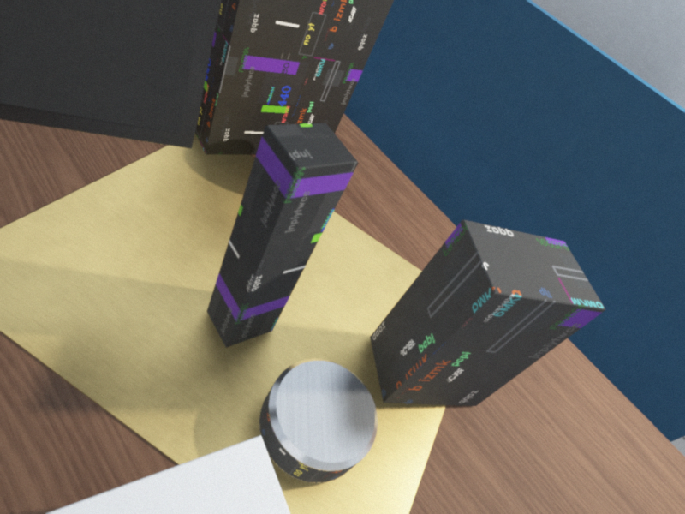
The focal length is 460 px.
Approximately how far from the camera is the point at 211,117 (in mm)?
495

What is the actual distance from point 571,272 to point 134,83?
0.32m

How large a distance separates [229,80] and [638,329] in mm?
652

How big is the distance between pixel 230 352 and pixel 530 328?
0.23 metres

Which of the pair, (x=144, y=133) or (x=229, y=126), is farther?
(x=229, y=126)

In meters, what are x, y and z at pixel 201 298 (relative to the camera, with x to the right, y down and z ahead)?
(-0.122, 0.036, 0.400)

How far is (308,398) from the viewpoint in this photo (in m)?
0.34

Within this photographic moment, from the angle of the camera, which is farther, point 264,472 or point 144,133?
point 144,133

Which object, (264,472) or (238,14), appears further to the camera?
(238,14)

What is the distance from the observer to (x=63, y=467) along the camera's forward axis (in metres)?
0.28

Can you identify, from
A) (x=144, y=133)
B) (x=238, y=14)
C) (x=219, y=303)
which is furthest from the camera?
(x=238, y=14)

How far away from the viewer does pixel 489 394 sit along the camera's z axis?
16.51 inches

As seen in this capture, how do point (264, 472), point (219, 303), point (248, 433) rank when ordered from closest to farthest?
1. point (264, 472)
2. point (248, 433)
3. point (219, 303)

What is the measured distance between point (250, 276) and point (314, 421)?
11.2 centimetres

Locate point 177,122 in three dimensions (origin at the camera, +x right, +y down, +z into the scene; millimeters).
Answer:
(-102, -83, 286)

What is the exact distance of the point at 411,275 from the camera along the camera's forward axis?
0.53m

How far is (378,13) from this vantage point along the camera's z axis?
0.48 meters

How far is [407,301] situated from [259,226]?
0.15 m

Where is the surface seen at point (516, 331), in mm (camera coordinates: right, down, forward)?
(126, 54, 335)

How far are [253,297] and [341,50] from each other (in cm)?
30.7

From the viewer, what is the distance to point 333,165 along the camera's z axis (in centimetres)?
26.6

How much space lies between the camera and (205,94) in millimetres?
502

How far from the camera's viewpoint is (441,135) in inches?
32.34
